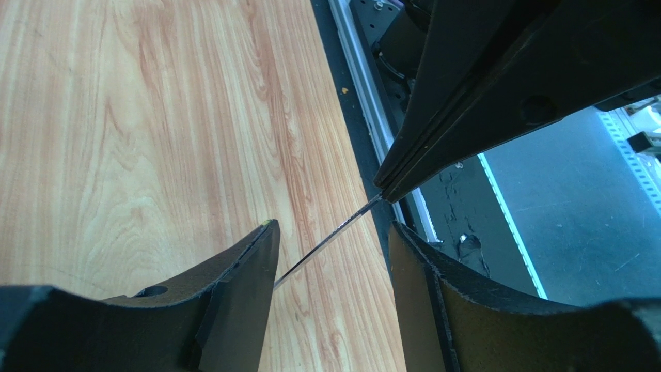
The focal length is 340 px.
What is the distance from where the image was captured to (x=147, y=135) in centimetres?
23.1

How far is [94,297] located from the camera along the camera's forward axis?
180mm

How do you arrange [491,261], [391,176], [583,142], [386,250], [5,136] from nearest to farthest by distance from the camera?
[391,176]
[5,136]
[386,250]
[491,261]
[583,142]

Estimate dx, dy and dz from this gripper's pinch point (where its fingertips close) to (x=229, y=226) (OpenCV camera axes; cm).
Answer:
(-7.2, 0.6, 7.9)

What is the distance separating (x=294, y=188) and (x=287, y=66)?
12.7 cm

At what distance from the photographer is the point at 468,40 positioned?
8.1 cm

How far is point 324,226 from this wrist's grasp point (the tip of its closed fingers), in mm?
110

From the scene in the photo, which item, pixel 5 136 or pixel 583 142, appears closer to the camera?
pixel 5 136

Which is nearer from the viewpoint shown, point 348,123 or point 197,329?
point 197,329

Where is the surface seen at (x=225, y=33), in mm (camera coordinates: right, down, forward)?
(-99, -140, 301)

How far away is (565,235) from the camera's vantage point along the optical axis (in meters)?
0.376

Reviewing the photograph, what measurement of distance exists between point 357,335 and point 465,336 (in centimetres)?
18.4

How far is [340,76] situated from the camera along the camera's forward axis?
0.343m

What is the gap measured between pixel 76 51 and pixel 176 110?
0.078 meters

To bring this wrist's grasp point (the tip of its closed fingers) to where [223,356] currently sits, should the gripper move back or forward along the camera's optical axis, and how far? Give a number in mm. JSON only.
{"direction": "back", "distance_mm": 70}

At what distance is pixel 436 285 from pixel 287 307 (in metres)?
0.158

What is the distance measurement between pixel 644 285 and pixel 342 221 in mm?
398

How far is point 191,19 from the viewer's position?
0.957 ft

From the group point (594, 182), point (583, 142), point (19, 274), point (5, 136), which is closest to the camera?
point (19, 274)

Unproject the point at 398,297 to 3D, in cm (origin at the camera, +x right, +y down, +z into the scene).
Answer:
(2.5, 4.2, 13.0)

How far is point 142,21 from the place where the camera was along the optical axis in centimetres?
26.9

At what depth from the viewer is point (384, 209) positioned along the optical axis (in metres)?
0.295

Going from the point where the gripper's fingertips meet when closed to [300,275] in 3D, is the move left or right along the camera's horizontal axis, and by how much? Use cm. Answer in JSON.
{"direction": "left", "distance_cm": 2.4}

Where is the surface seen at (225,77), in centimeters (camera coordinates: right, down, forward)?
(-9.2, -9.4, 28.1)

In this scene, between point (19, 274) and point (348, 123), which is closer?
point (19, 274)

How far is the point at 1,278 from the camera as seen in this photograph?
168 mm
